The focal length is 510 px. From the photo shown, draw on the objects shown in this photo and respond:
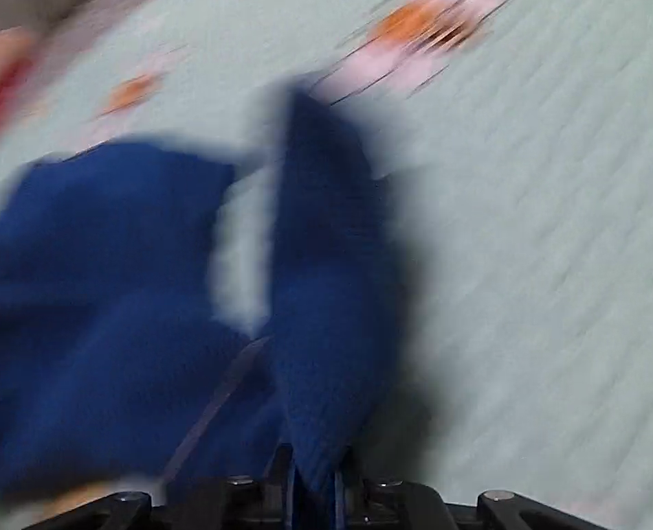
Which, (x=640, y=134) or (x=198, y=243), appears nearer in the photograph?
(x=640, y=134)

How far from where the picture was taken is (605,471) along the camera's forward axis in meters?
0.129

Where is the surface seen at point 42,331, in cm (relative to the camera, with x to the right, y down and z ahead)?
(-15.8, 3.3, 25.2)

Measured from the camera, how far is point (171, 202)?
0.285 metres

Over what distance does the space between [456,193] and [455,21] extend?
5.71 inches

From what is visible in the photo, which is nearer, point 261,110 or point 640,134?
point 640,134

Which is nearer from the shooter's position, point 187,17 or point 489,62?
point 489,62

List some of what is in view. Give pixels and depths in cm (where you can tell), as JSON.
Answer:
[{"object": "mint bedspread", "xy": [628, 231], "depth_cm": 16.5}, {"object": "blue sweater", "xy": [326, 300]}]

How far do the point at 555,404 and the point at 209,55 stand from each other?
1.493 ft

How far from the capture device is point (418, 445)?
165 millimetres

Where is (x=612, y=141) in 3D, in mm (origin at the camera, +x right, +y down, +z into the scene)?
(120, -56, 190)

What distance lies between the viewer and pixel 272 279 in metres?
0.156

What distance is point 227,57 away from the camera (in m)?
0.443

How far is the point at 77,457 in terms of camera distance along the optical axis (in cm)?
20.4

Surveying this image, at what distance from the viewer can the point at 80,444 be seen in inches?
8.05

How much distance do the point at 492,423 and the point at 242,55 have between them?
38.3 centimetres

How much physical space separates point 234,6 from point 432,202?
437mm

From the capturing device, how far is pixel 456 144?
0.760 ft
